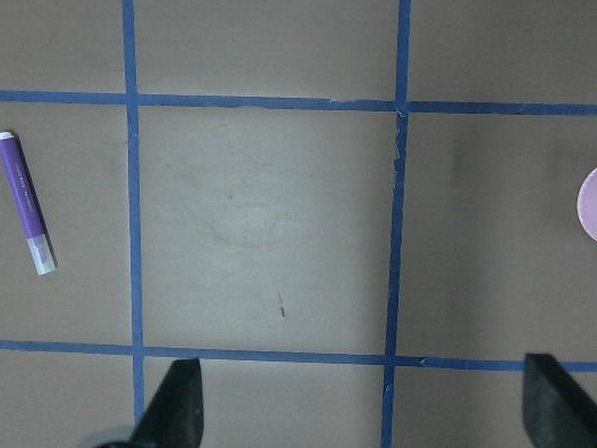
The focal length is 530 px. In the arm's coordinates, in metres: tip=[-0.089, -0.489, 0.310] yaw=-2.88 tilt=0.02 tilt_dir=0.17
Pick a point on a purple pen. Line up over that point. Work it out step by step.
Purple pen: at (9, 148)
Going straight down, the gripper lands at: (343, 202)
Offset right in the picture ~ -0.299 m
Offset up in the picture ~ 0.056 m
Picture right, in the arm's axes = (cos(yaw), sin(yaw)) = (cos(-2.88), sin(-2.88)) = (-0.966, -0.259)
Picture up, in the arm's axes = (-sin(yaw), cos(yaw)) = (0.259, -0.966)
Move = offset right * picture right + offset up * picture up = -0.299 * (-0.966, -0.259) + 0.056 * (0.259, -0.966) = (0.303, 0.023) m
Goal = tip + move = (-0.089, -0.489) + (0.303, 0.023) = (0.214, -0.466) m
Length of the move = sqrt(0.303**2 + 0.023**2) = 0.304 m
Lined up before the move (within 0.02 m)? 0.304 >= 0.02, so no
